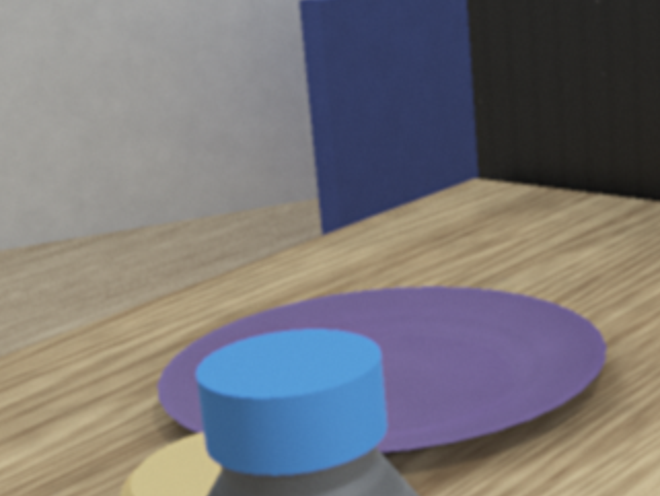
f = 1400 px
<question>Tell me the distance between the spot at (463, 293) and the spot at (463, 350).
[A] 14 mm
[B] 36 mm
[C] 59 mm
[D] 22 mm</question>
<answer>C</answer>
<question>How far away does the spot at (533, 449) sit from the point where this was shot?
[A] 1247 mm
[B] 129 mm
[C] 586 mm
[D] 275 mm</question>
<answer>C</answer>
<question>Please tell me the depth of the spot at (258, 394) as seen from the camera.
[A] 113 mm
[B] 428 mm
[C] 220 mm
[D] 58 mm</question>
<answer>C</answer>
